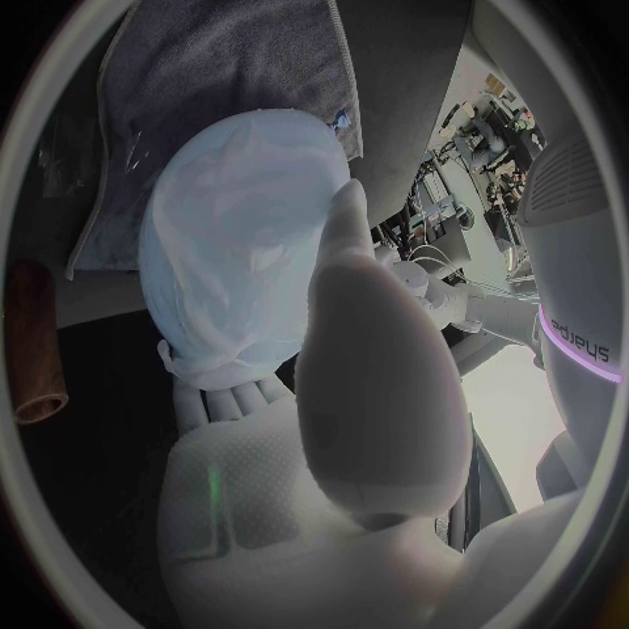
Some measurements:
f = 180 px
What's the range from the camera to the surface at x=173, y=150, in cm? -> Around 9.7 centimeters.
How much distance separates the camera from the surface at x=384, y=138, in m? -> Around 0.221 meters.
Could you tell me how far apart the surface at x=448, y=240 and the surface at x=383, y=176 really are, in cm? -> Around 101.4 centimeters.
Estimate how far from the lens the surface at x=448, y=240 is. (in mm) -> Around 952 millimeters.
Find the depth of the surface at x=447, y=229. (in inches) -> Around 37.8 inches.
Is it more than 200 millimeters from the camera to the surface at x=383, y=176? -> Yes.
